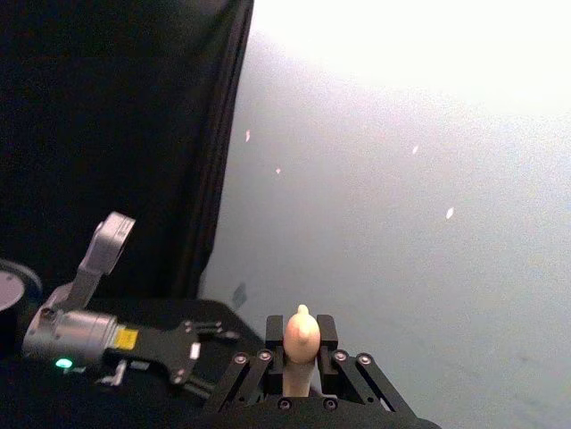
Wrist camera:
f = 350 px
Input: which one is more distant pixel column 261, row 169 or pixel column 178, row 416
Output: Pixel column 261, row 169
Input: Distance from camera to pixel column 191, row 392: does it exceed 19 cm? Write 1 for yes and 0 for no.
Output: 1
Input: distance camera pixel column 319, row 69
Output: Approx. 73.9 cm
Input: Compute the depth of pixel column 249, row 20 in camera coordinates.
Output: Approx. 100.5 cm
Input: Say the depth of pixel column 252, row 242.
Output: Approx. 86.8 cm
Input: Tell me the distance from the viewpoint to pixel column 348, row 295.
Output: Approx. 60.2 cm
